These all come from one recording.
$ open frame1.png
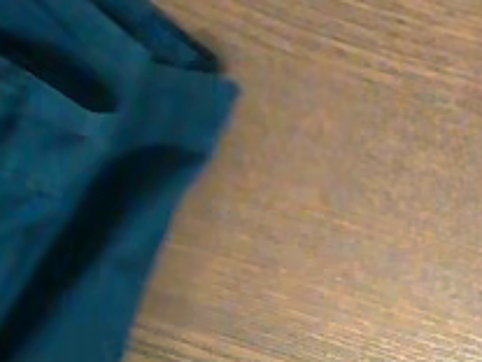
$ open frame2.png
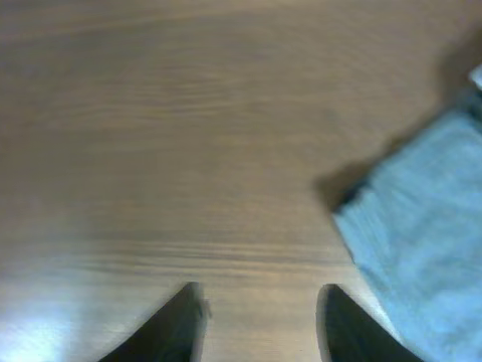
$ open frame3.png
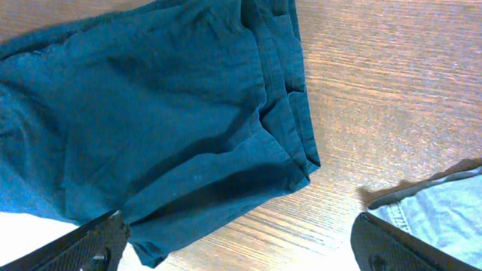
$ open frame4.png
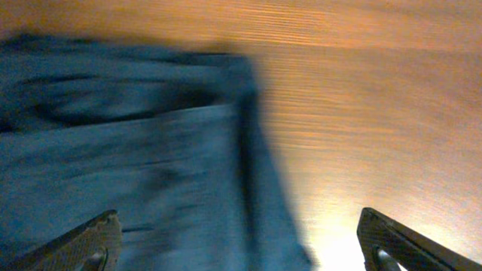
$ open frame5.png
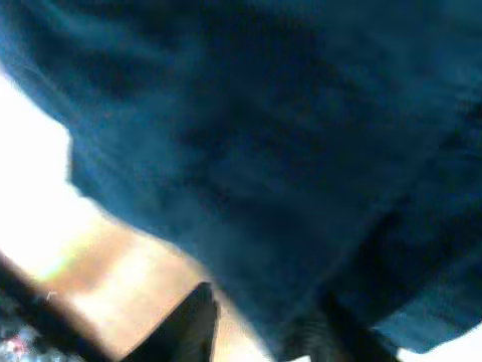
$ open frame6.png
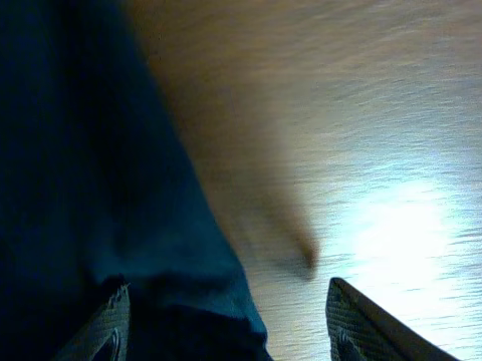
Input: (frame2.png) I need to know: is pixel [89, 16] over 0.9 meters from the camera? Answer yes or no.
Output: No.
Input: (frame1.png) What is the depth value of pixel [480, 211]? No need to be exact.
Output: It's roughly 0.34 meters from the lens.
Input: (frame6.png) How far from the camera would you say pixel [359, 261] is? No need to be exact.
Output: Close to 0.11 meters.
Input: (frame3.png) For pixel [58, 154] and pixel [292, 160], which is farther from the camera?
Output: Farther: pixel [58, 154]
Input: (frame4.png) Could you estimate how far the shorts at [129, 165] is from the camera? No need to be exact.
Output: Approximately 0.22 meters.
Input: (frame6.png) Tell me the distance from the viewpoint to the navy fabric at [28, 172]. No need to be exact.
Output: Depth: 0.08 meters.
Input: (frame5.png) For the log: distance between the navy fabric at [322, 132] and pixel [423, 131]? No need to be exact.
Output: roughly 0.03 meters
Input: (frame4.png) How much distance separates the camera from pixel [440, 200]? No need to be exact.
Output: About 0.27 meters from the camera.
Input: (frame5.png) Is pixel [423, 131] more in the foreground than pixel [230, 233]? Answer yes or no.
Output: Yes.
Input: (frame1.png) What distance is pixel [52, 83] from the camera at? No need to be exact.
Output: Maybe 0.35 meters.
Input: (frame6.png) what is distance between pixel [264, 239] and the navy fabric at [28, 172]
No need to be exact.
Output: Approximately 0.07 meters.
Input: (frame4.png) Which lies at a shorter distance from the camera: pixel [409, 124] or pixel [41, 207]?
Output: The nearer one is pixel [41, 207].
